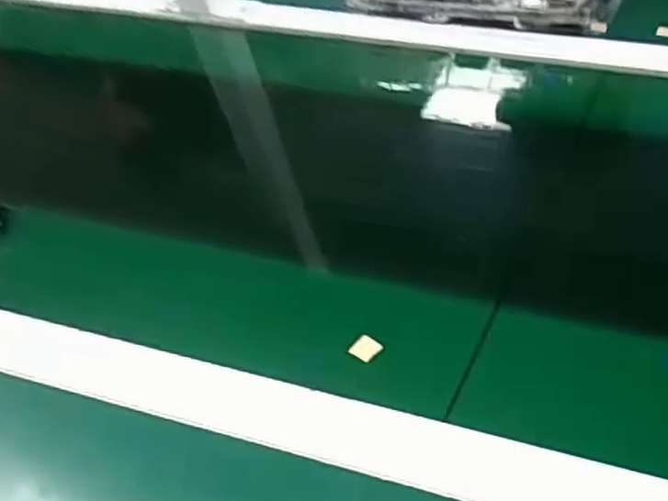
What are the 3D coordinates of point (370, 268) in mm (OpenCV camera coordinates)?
(58, 28, 993)

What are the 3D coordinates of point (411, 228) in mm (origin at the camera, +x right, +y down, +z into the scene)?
(111, -27, 970)

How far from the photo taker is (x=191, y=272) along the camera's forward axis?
635mm

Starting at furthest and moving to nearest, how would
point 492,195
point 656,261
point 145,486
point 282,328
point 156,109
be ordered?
point 156,109, point 492,195, point 145,486, point 282,328, point 656,261

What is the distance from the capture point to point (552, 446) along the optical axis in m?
0.605

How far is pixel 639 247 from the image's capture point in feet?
1.936

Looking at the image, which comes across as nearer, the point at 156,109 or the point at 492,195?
the point at 492,195

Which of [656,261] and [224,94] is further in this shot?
[224,94]

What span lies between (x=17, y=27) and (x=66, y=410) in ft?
4.121

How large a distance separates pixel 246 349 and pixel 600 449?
32.9 cm

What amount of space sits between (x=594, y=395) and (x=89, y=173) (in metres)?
1.237

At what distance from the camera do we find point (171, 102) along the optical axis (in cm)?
150.8

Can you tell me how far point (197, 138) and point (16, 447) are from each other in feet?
2.697

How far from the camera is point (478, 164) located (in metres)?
0.926

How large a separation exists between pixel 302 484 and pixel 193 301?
34.7cm

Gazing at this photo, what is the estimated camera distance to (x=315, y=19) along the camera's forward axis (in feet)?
2.642

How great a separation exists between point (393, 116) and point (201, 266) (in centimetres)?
41.4

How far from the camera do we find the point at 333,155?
3.205 ft

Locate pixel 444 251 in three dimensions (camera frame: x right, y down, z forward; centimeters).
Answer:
(15.5, 0.3, 95.5)

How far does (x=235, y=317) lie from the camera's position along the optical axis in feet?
2.114

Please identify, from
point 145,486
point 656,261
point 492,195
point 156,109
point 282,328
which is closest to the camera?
point 656,261

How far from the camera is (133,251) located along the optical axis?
2.032ft
